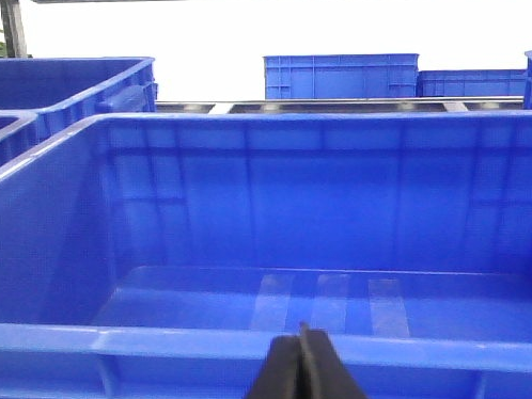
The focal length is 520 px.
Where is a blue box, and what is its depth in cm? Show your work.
Position in the image: (334, 76)
Edge pixels: (265, 77), (417, 75)
Size in pixels = √((417 - 265)² + (77 - 75)²) = 152 px
True size ≈ 42.1 cm
Distance = focal length × true size / size in pixels = 520 × 42.1 / 152 = 144.0 cm
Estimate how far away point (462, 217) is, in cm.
49.1
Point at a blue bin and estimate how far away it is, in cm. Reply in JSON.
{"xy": [458, 249], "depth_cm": 50.6}
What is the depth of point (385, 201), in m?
0.490
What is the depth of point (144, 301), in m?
0.494
